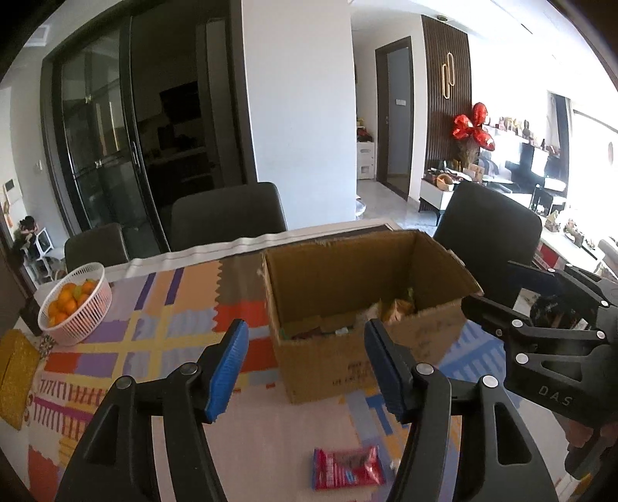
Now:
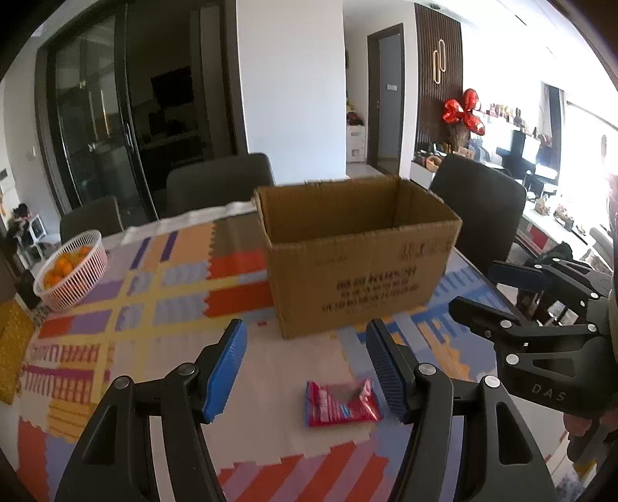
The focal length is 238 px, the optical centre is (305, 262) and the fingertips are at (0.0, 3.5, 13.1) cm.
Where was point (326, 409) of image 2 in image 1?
[332, 475]
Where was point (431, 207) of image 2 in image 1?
[450, 270]
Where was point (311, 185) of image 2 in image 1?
[323, 244]
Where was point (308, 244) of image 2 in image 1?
[318, 340]
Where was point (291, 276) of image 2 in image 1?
[301, 365]
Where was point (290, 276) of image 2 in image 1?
[299, 365]
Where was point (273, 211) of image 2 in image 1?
[282, 277]
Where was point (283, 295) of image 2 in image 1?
[292, 377]
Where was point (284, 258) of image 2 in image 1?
[293, 351]
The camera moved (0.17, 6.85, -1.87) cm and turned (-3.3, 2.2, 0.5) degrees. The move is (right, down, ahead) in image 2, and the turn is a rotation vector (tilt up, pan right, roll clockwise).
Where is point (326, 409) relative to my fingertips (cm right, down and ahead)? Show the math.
In image 1: (332, 475)
Lens distortion: too large to triangulate
Depth: about 21.2 cm
Right of the camera: about 2.2 cm
Down from the camera: about 15.2 cm
From the fingertips = (right, down, depth) - fingertips = (2.2, 15.2, 21.2) - (0.0, 3.5, 13.1) = (2.2, 11.7, 8.1) cm
Would the fingertips close on that exact spot? no
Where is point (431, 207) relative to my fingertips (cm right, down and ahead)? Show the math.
In image 1: (450, 270)
Lens distortion: too large to triangulate
Depth: about 29.3 cm
Right of the camera: about 17.5 cm
Down from the camera: about -7.6 cm
From the fingertips = (right, down, depth) - fingertips = (17.5, -7.6, 29.3) - (0.0, 3.5, 13.1) = (17.5, -11.1, 16.2) cm
Would the fingertips close on that exact spot? no
